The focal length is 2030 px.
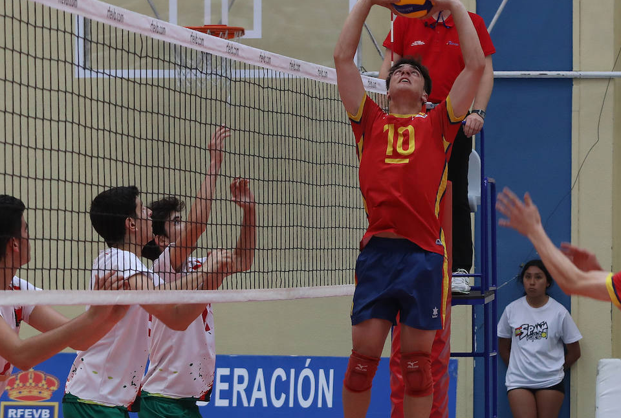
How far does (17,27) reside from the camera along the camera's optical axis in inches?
810

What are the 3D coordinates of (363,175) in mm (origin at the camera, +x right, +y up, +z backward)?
(281, 175, -10680)

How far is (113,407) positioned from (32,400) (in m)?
7.63

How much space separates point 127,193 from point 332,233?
6.59 m

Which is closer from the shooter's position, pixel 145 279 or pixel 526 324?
pixel 145 279

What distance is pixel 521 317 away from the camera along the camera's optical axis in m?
19.5

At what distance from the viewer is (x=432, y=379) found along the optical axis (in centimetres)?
1108

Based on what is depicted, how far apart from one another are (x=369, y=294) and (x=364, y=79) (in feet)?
12.5

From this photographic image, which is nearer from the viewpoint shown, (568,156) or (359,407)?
(359,407)

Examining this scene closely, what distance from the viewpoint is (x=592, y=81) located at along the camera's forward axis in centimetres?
2022

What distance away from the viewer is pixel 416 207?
1042 cm

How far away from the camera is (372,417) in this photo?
18.3 m

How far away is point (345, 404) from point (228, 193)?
849cm

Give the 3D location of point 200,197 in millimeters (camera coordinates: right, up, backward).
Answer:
(-599, 65, -11032)

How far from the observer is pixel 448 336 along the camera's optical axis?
1312 centimetres

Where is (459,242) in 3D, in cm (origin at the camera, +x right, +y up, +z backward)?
(100, -23, -1359)

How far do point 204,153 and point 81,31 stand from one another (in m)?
1.74

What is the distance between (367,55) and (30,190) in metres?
3.60

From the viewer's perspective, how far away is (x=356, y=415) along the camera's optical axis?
10630mm

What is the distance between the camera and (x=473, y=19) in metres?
13.1
